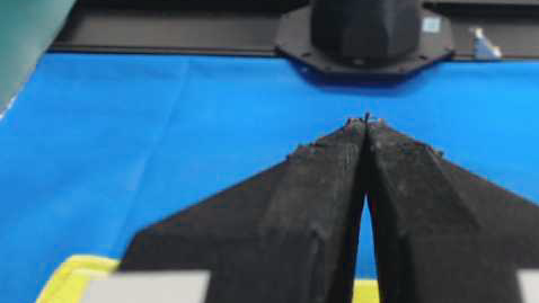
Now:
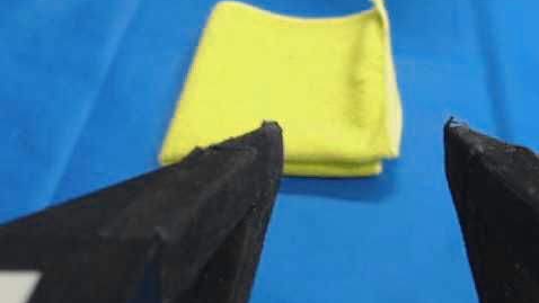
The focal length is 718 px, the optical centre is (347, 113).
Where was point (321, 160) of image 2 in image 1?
out of view
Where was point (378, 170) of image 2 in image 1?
out of view
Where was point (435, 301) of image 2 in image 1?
out of view
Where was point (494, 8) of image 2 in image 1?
hidden
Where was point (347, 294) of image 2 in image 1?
out of view
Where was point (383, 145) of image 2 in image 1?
out of view
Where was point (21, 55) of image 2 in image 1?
out of view
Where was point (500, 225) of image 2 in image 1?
on the gripper
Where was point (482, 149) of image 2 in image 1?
on the gripper
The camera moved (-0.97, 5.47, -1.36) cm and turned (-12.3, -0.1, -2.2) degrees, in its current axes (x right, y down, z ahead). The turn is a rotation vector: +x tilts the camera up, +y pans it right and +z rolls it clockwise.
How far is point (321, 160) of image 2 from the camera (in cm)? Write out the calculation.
In image 1: out of view, so can't triangulate
Estimated depth: about 44.9 cm
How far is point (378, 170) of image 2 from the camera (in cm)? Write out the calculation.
In image 1: out of view, so can't triangulate
Estimated depth: about 45.0 cm
